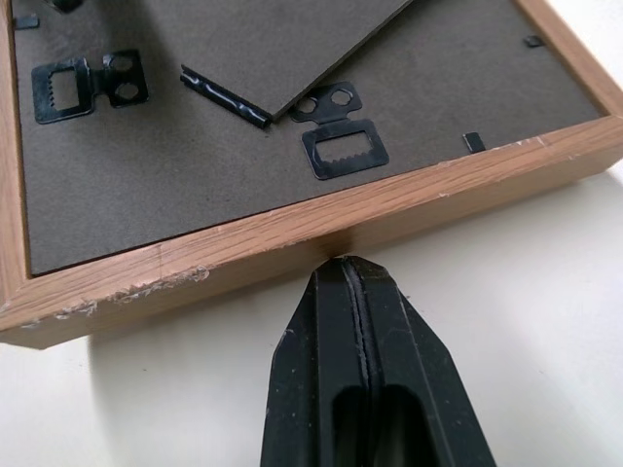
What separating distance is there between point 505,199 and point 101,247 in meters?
0.108

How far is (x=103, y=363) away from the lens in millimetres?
107

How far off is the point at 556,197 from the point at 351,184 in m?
0.082

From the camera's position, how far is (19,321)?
7.7 centimetres

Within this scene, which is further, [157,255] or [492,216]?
[492,216]

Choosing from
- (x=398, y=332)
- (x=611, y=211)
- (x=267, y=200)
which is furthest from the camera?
(x=611, y=211)

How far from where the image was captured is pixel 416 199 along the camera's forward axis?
93mm

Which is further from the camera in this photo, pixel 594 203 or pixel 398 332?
pixel 594 203

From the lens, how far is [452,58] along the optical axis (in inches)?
4.79

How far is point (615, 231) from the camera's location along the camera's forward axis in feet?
0.409

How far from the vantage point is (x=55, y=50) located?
113mm

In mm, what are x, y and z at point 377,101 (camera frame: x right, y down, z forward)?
(21, -39, 112)

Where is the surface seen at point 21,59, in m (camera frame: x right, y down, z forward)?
(-0.082, -0.050, 0.109)

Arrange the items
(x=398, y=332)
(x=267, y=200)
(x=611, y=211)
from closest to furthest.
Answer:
(x=398, y=332) → (x=267, y=200) → (x=611, y=211)

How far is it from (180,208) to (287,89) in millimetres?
45

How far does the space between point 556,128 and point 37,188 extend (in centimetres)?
13.9

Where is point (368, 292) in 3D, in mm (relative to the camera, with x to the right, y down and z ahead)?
(12, 11, 73)

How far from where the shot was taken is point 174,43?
11.5cm

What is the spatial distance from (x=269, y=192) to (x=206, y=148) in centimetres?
2.1

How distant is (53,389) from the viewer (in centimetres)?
10.5

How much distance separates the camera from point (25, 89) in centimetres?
10.5

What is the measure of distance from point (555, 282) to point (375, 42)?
0.094 metres

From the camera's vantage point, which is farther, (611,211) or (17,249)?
(611,211)
